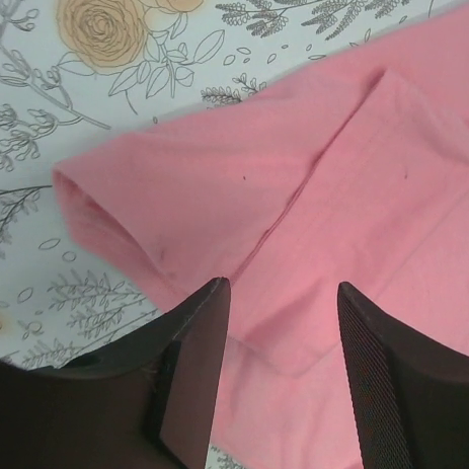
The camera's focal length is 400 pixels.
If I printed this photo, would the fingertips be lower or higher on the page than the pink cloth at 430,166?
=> lower
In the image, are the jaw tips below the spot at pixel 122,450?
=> no
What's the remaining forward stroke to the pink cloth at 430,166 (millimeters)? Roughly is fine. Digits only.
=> 99
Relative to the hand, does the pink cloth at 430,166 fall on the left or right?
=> right
